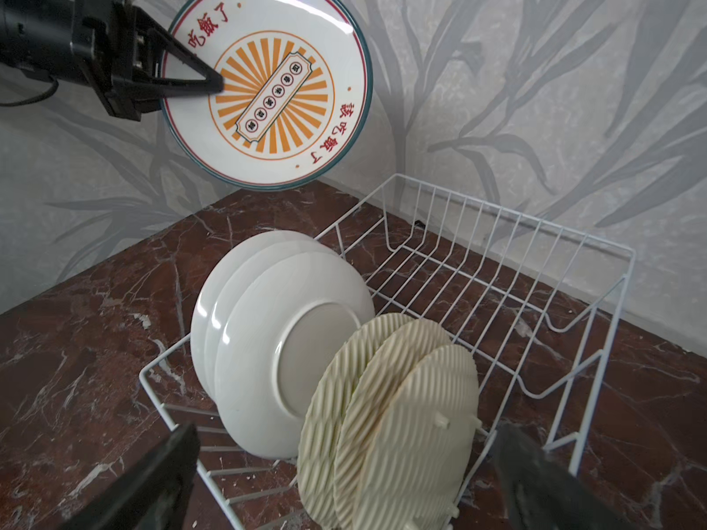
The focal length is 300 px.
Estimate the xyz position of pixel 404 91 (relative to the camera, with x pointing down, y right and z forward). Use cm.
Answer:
(-28.6, 8.9, 53.1)

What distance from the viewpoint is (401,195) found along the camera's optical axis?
65.5 cm

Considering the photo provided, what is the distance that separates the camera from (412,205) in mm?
644

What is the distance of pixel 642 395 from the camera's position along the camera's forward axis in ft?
1.19

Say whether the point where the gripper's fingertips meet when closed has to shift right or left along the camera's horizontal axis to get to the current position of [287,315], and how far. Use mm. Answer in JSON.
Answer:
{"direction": "left", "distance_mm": 57}

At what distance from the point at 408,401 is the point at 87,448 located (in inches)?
15.85

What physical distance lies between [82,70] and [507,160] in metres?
0.52

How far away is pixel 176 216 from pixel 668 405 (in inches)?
36.25

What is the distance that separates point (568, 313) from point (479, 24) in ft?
1.31

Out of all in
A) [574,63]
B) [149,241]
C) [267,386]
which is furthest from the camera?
[149,241]

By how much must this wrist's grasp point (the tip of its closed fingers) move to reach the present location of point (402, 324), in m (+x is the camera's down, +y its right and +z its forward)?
(-0.003, 0.045, 0.168)

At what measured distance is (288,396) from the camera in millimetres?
269

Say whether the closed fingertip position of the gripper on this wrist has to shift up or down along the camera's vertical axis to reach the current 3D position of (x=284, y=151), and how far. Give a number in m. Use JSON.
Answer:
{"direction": "up", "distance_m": 0.156}

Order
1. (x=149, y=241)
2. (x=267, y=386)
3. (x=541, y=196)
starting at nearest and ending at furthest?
(x=267, y=386) < (x=541, y=196) < (x=149, y=241)

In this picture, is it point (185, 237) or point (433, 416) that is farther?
point (185, 237)

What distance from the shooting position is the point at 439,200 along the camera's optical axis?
0.59 meters

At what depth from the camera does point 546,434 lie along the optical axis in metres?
0.34

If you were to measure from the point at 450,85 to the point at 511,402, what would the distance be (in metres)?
0.43

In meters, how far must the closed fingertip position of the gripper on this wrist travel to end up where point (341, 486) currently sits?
0.14

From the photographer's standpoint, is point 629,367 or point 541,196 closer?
point 629,367

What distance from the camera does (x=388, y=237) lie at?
0.56 m

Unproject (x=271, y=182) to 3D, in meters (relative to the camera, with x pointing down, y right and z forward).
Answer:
(-0.075, -0.081, 0.290)

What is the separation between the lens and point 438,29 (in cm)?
44.7

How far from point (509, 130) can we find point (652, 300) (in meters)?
0.30

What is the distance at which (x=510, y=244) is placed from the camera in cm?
53.5

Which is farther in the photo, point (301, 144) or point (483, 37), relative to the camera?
point (483, 37)

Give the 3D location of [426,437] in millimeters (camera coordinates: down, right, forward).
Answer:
(114, 51, 213)
